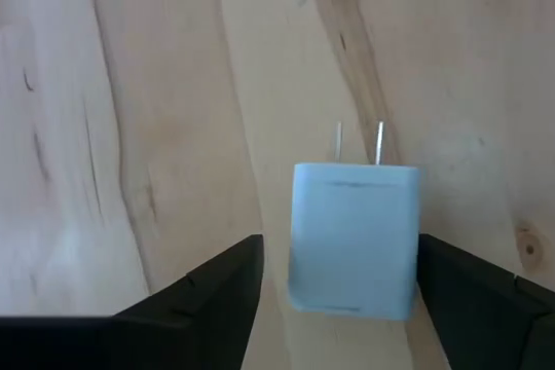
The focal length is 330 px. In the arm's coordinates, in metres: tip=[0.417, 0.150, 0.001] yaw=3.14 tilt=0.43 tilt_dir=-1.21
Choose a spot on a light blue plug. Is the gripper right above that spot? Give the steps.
Light blue plug: pixel (355, 238)
Spot straight below the gripper: (342, 245)
Error right in the picture ≈ 0.005 m
Error up in the picture ≈ 0.004 m
Picture right, in the arm's axes = (cos(yaw), sin(yaw)) = (cos(3.14), sin(3.14)) = (-1.000, 0.002)
Picture up, in the arm's axes = (-sin(yaw), cos(yaw)) = (-0.002, -1.000)
Move = error right × picture right + error up × picture up = 0.005 × (-1.000, 0.002) + 0.004 × (-0.002, -1.000) = (-0.005, -0.004) m
Target = tip + move = (0.417, 0.150) + (-0.005, -0.004) = (0.412, 0.146) m
Length of the move = √((-0.005)² + (-0.004)²) = 0.006 m
Lined up (within 0.02 m)? 0.006 < 0.02, so yes
